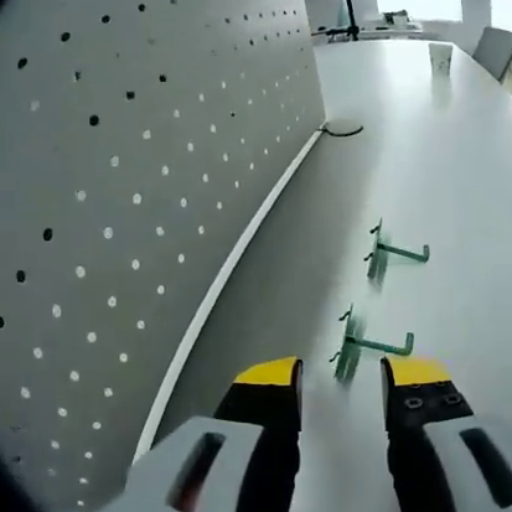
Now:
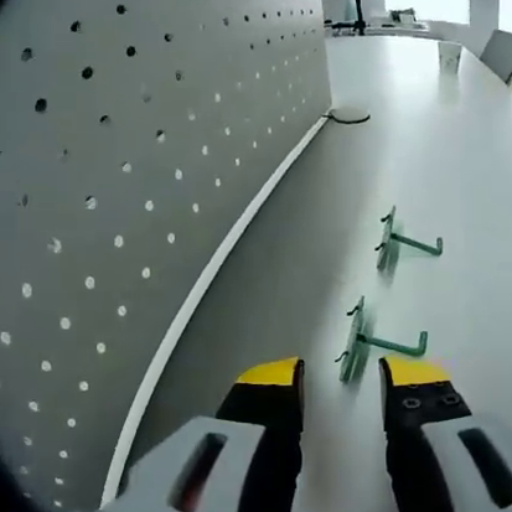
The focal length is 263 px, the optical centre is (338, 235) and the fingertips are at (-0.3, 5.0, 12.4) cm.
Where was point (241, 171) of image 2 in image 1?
[240, 193]
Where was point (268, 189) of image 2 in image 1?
[266, 208]
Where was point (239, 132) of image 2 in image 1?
[237, 156]
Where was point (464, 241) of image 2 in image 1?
[454, 244]
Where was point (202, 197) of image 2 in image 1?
[206, 220]
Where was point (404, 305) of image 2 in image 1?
[393, 309]
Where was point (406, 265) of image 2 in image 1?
[393, 273]
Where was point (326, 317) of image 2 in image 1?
[323, 320]
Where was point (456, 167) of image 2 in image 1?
[447, 172]
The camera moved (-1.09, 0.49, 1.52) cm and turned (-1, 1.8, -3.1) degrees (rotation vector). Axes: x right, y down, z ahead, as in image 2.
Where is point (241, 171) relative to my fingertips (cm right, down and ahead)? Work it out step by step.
Same point in image 1: (240, 193)
Lens distortion: too large to triangulate
Depth: about 18.4 cm
Right of the camera: about -7.3 cm
Down from the camera: about -4.8 cm
From the fingertips = (right, down, depth) - fingertips = (-7.3, -4.8, 18.4) - (-0.3, 5.0, 12.4) = (-7.0, -9.8, 6.0) cm
If I closed now, would that point be between the fingertips? no
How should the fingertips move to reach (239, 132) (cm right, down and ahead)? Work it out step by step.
Same point in image 1: (237, 156)
Lens distortion: too large to triangulate
Depth: about 17.1 cm
Right of the camera: about -7.2 cm
Down from the camera: about -7.5 cm
From the fingertips = (right, down, depth) - fingertips = (-7.2, -7.5, 17.1) - (-0.3, 5.0, 12.4) = (-6.9, -12.5, 4.7) cm
If I closed now, would that point be between the fingertips? no
